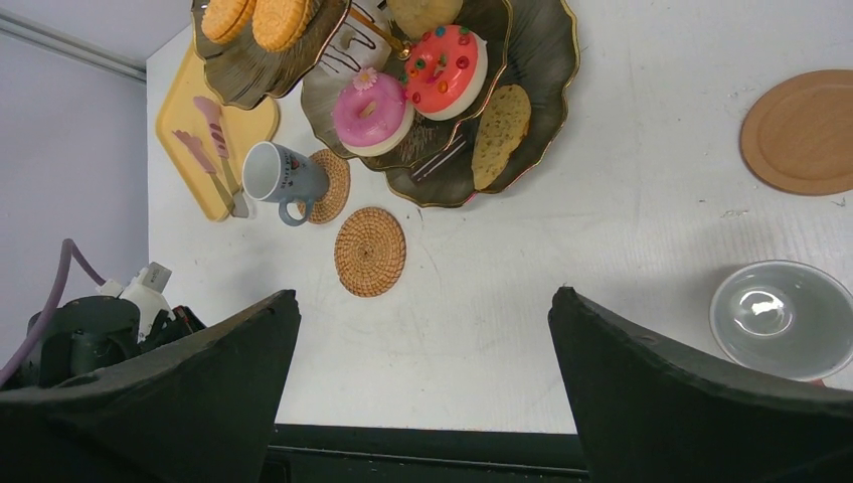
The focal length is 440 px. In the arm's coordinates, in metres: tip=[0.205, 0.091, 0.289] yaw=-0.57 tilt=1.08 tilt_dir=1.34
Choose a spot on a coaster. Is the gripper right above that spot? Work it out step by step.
Coaster: at (330, 191)
Going straight down, the gripper lands at: (594, 292)
Error right in the picture ~ -0.318 m
Error up in the picture ~ 0.130 m
Picture right, in the arm's axes = (cos(yaw), sin(yaw)) = (cos(-0.57), sin(-0.57)) = (0.842, -0.540)
Picture up, in the arm's axes = (-sin(yaw), cos(yaw)) = (0.540, 0.842)
Move = error right * picture right + error up * picture up = -0.318 * (0.842, -0.540) + 0.130 * (0.540, 0.842) = (-0.198, 0.281) m
Goal = tip + move = (0.205, 0.091) + (-0.198, 0.281) = (0.007, 0.372) m
Length of the move = sqrt((-0.198)**2 + 0.281**2) = 0.344 m
Lined up (within 0.02 m)? 0.344 >= 0.02, so no
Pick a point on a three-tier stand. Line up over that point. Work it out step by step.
Three-tier stand: at (543, 60)
Going straight down, the gripper lands at: (594, 292)
Error right in the picture ~ -0.030 m
Error up in the picture ~ 0.212 m
Picture right, in the arm's axes = (cos(yaw), sin(yaw)) = (cos(-0.57), sin(-0.57)) = (0.842, -0.540)
Picture up, in the arm's axes = (-sin(yaw), cos(yaw)) = (0.540, 0.842)
Move = error right * picture right + error up * picture up = -0.030 * (0.842, -0.540) + 0.212 * (0.540, 0.842) = (0.089, 0.195) m
Goal = tip + move = (0.205, 0.091) + (0.089, 0.195) = (0.294, 0.286) m
Length of the move = sqrt(0.089**2 + 0.195**2) = 0.214 m
Lined up before the move (within 0.02 m)? 0.214 >= 0.02, so no
